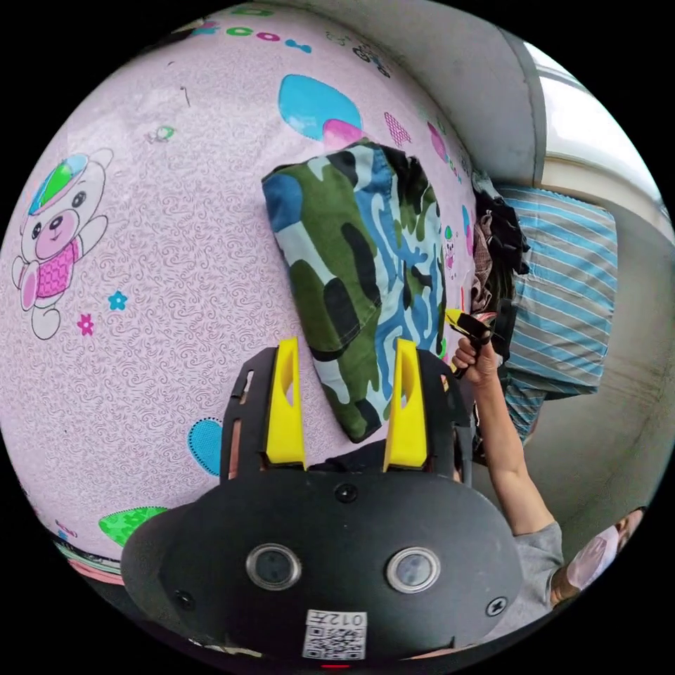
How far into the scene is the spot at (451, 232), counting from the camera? 49.0 cm
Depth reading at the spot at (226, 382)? 16.3 cm
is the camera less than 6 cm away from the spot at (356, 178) no
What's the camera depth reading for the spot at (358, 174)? 14.5 cm
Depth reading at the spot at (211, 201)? 11.7 cm
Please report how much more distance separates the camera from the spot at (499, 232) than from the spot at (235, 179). 52.1 cm
